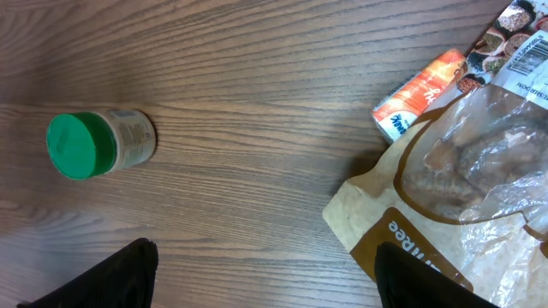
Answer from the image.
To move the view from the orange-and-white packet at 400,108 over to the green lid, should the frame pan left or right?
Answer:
Left.
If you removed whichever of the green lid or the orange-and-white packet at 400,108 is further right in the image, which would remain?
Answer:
The green lid.
